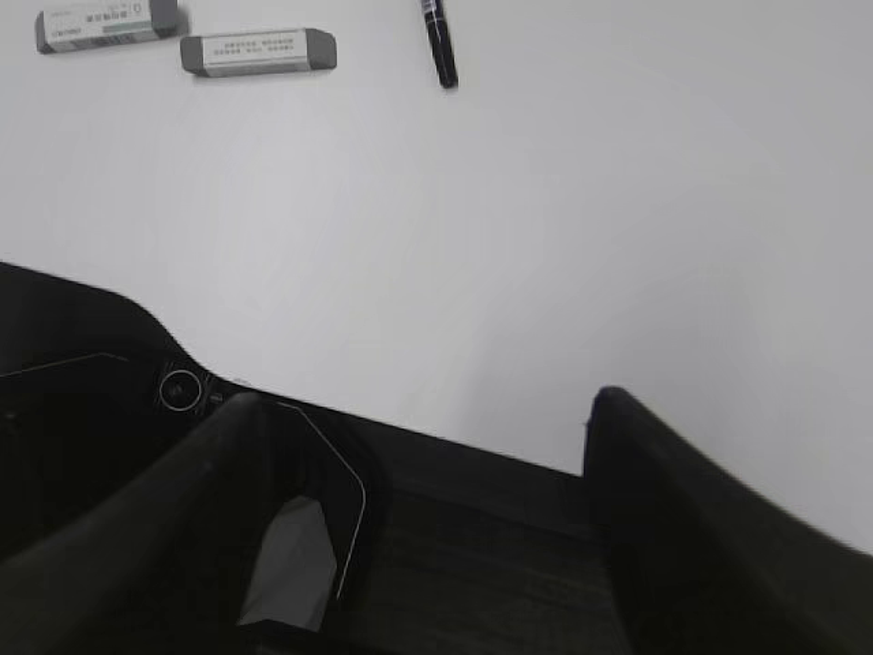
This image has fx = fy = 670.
Question: After a quarter turn clockwise, is the eraser located at (287, 51) below or above the black pen located at (438, 33)?
Answer: above

Question: If you swept your gaze across the photo from one side edge to the other, which edge, right or left, should you start from to reach the eraser located at (287, 51) as early as possible?
Answer: left

